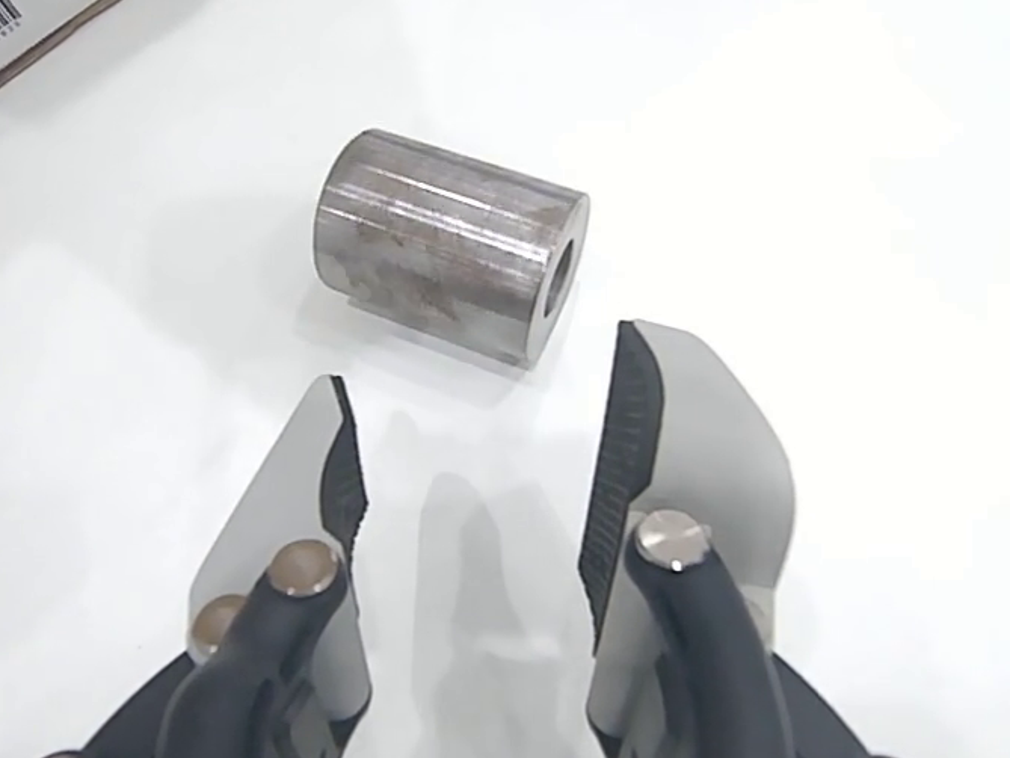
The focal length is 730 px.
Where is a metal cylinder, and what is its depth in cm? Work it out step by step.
Pixel: (452, 266)
Opposite edges: (417, 331), (472, 158)
Size in pixels = √((472 − 417)² + (331 − 158)²) = 182 px
Actual size ≈ 3.9 cm
Depth = focal length × actual size / size in pixels = 730 × 3.9 / 182 = 15.6 cm
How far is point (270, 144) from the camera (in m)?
0.20
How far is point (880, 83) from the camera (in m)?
0.18
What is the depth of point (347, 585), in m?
0.08
